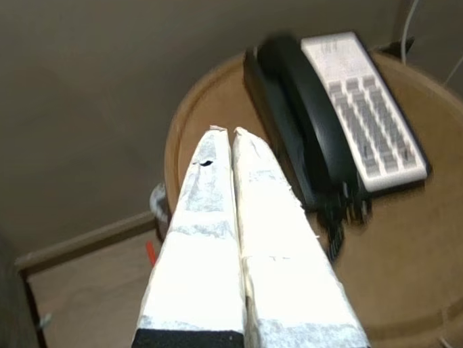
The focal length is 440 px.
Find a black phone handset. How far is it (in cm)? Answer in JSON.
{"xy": [285, 64], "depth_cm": 48.5}
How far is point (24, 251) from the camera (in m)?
0.99
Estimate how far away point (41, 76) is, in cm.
61.4
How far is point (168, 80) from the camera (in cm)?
72.3
